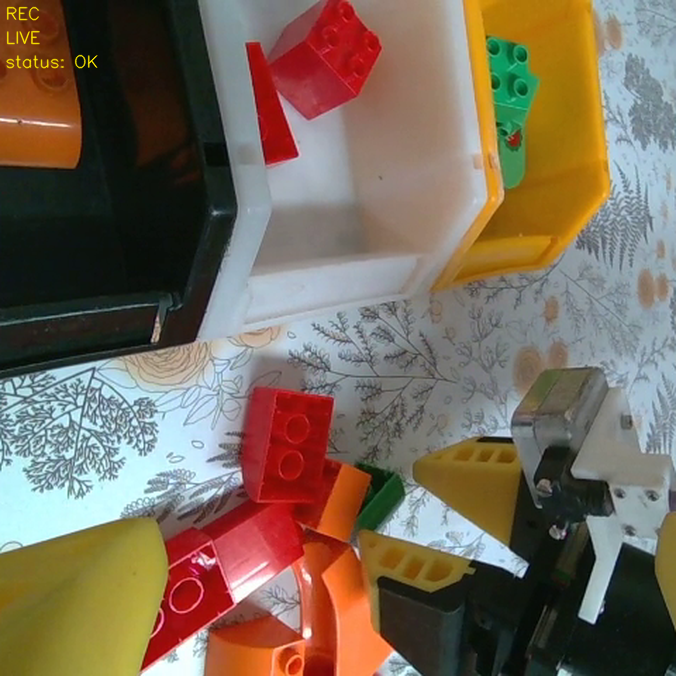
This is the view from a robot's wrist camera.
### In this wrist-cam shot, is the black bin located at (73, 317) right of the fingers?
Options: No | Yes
No

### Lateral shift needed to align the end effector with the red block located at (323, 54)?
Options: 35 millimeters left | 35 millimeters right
35 millimeters left

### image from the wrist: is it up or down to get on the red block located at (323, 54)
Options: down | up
up

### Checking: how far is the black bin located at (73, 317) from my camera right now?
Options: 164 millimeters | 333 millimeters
164 millimeters

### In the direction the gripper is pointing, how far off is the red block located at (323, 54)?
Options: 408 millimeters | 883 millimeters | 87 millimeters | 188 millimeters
188 millimeters

